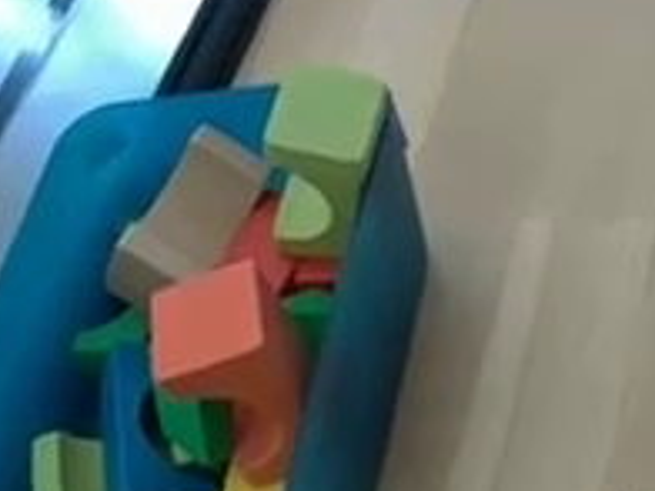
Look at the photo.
Which sits in front relative to the camera, the spot at pixel x=45, y=121 or the spot at pixel x=71, y=365?

spot at pixel x=71, y=365

the depth at the spot at pixel x=573, y=272? Answer in metres. Just the number.

0.357

Estimate the distance between the camera and the spot at pixel x=472, y=392. Answer in metres. Just the number.

0.341

dist the spot at pixel x=45, y=121 to the spot at pixel x=71, y=365? Answer in metres. Just the number.

1.861

distance camera the spot at pixel x=242, y=268
Answer in metres. Just the number.

0.278

whats closer to the camera the spot at pixel x=132, y=475 or the spot at pixel x=1, y=121

spot at pixel x=132, y=475

